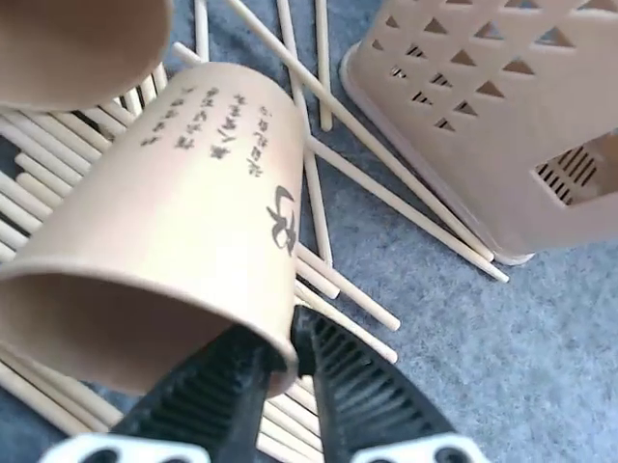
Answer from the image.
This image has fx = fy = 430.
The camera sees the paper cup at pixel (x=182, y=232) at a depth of 9.4 cm.
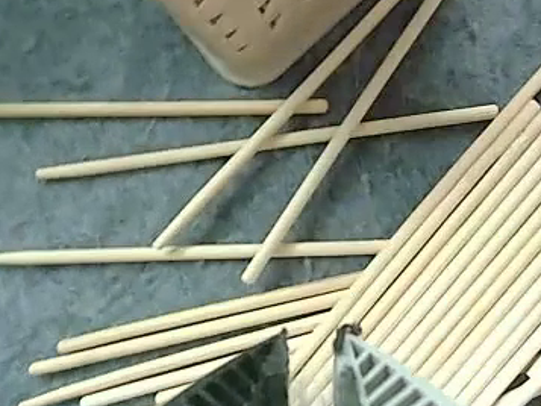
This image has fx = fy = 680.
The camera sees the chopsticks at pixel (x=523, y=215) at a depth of 24.3 cm.
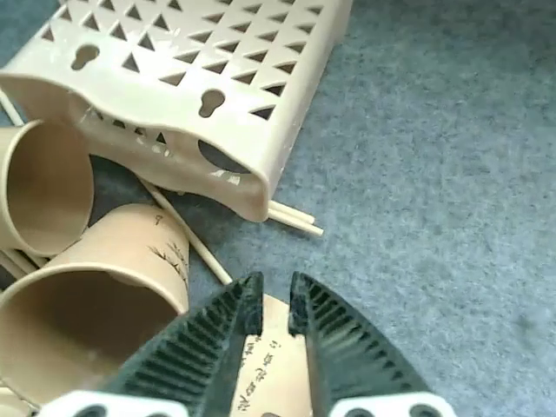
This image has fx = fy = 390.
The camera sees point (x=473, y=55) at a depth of 30.6 cm.
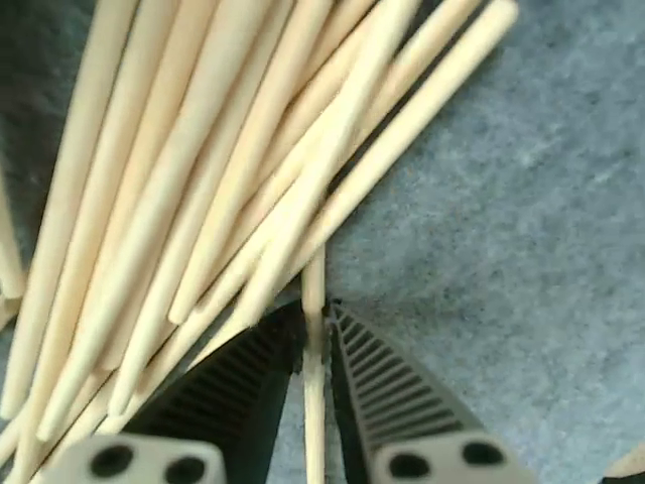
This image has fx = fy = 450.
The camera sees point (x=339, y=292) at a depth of 11.5 cm.
